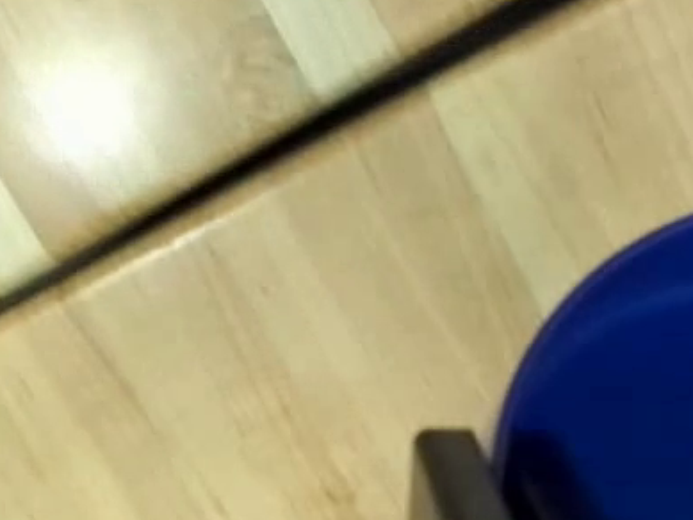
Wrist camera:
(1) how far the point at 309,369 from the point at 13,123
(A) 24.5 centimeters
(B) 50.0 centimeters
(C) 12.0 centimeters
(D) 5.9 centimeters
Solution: C
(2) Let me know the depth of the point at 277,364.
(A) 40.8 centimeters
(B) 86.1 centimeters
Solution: A
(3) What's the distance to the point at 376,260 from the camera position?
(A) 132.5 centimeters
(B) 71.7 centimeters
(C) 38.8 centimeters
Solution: C
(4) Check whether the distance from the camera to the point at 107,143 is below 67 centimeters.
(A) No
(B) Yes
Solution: B
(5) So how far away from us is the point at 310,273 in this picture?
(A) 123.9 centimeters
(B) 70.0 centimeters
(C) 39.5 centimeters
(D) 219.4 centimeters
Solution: C
